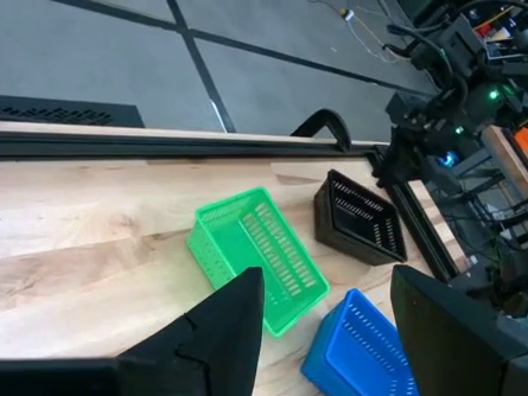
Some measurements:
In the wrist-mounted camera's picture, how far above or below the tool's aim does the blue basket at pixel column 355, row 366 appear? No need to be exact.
Down: 290 millimetres.

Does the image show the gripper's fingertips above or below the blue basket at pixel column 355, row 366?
Above.

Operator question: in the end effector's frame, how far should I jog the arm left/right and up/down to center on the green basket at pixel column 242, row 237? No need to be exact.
Left: 74 millimetres, down: 134 millimetres.

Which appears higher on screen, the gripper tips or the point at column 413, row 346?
The gripper tips.

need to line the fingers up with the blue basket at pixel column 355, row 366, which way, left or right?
Right.

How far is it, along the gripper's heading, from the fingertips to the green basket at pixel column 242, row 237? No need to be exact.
Around 352 millimetres.

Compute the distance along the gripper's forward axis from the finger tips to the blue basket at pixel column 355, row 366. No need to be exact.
Around 298 millimetres.

